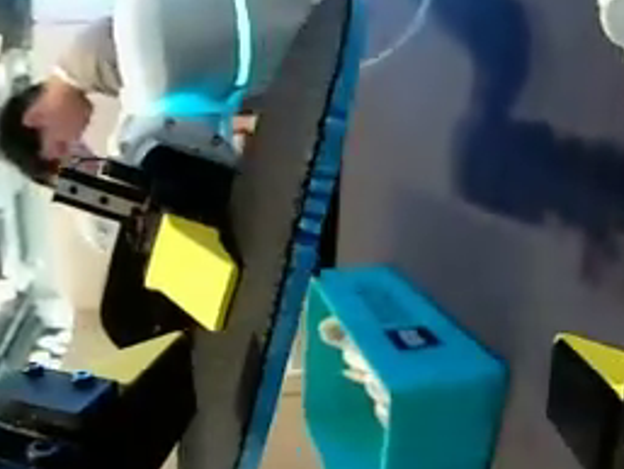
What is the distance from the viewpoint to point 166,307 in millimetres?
253

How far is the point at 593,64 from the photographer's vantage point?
369 millimetres

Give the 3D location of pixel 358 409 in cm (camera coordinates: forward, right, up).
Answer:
(92.2, 7.8, -32.9)

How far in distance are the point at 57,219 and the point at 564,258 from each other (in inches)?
102.99

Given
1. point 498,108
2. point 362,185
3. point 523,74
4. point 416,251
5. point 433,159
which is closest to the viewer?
point 523,74

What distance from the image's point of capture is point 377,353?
56.2 centimetres

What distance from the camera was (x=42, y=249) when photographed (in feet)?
21.244

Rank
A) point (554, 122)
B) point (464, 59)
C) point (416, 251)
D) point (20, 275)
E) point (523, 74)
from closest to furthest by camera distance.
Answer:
point (554, 122) → point (523, 74) → point (464, 59) → point (416, 251) → point (20, 275)

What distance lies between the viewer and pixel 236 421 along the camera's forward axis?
112mm

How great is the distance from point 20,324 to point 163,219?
7.665m

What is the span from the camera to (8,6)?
5493 mm

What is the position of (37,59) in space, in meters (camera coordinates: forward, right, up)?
(2.067, -1.315, 0.752)

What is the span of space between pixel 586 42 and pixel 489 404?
387 millimetres

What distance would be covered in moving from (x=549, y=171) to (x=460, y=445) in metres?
0.318

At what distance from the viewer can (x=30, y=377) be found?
0.081m

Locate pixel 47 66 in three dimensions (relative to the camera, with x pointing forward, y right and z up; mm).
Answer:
(2094, -1267, 723)

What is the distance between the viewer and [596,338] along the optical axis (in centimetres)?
38.9

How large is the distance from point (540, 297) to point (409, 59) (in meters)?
0.442

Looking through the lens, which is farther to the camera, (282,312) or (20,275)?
(20,275)

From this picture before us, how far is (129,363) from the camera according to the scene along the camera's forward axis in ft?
0.315

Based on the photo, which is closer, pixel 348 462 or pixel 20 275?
pixel 348 462

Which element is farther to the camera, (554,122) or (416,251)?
(416,251)

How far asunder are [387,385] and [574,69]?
0.351m
